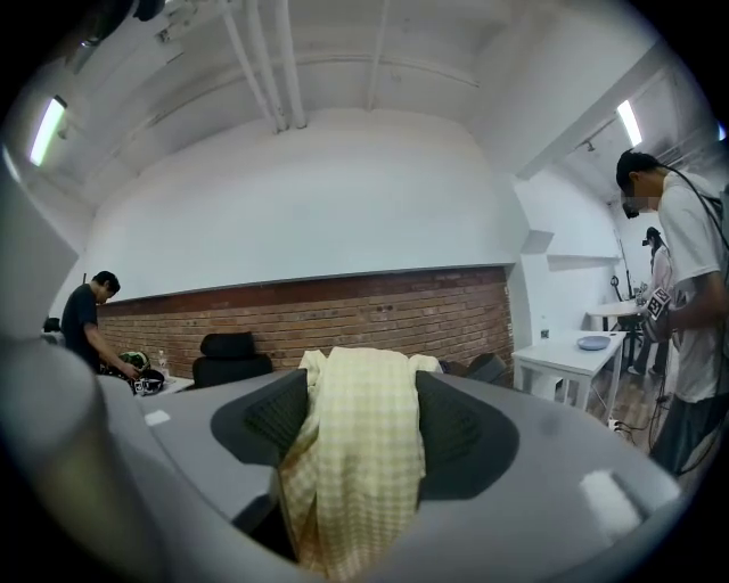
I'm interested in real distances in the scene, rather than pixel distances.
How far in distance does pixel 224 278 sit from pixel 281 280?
0.414m

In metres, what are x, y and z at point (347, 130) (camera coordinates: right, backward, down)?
(-0.148, -1.146, -1.363)

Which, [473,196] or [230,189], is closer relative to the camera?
[230,189]

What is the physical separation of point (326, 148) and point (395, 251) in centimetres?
99.9

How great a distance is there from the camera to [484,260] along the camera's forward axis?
3.665 ft

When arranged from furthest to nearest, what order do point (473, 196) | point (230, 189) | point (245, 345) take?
point (473, 196) → point (230, 189) → point (245, 345)

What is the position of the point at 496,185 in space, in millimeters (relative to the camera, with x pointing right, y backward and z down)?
(1169, -1175, -944)

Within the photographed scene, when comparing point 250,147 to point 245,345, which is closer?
point 245,345

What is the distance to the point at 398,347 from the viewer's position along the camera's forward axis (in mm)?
1120

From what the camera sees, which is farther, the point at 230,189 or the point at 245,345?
the point at 230,189

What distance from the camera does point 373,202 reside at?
42.68 inches

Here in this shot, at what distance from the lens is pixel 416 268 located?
3.499 feet

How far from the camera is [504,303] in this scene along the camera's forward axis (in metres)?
1.227

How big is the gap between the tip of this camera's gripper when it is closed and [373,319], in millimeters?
1028

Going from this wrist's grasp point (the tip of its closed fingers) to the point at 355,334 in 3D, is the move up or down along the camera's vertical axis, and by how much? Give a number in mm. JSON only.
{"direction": "down", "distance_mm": 235}

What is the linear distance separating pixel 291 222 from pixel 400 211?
28.70 inches

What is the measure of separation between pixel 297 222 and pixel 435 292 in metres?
1.052

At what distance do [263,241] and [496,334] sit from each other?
6.132 ft

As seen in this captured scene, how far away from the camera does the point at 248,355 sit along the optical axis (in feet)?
3.056

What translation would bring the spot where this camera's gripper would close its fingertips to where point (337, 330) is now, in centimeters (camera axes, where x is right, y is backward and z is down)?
(-17.3, -99.0, 21.1)

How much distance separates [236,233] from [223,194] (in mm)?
420

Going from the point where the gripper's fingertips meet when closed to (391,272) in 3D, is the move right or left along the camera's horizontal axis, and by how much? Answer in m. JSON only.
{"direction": "right", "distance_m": 0.177}

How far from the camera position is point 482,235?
1.137 m

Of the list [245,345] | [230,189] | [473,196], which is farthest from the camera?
[473,196]

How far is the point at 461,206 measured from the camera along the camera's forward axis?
1.146m

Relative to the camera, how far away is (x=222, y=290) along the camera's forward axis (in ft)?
3.433

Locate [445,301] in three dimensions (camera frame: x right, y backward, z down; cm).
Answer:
(58.4, -117.9, 7.9)
